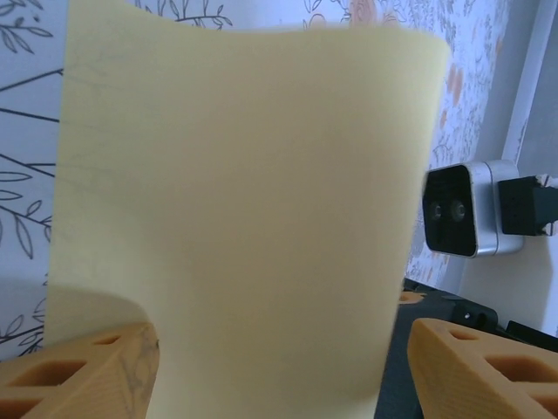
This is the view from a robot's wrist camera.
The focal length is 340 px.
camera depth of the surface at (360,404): 11.6 cm
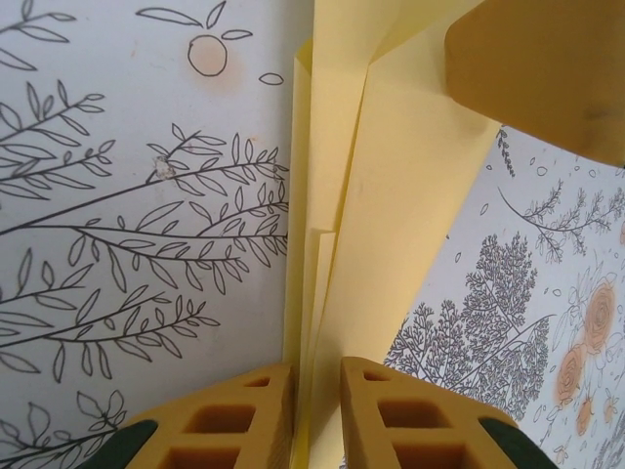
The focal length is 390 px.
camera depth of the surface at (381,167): 9.7 cm
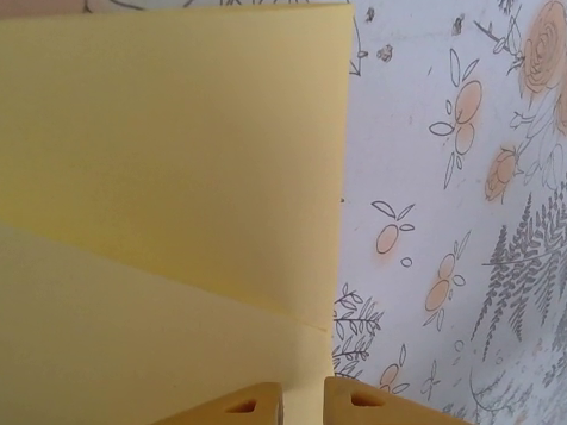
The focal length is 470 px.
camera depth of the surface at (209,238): 7.3 cm
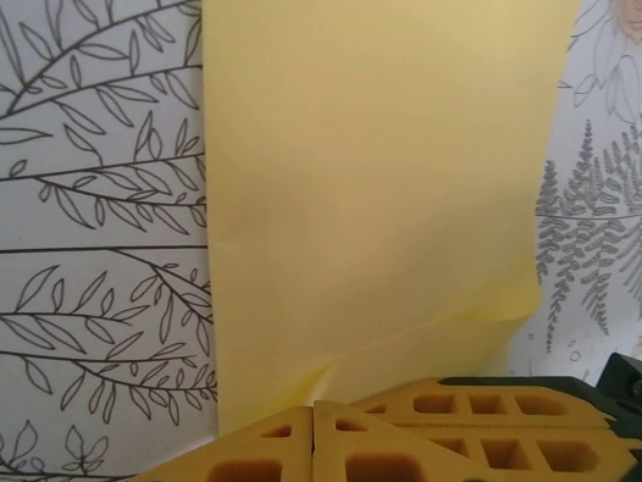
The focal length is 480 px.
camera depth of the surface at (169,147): 7.4 cm
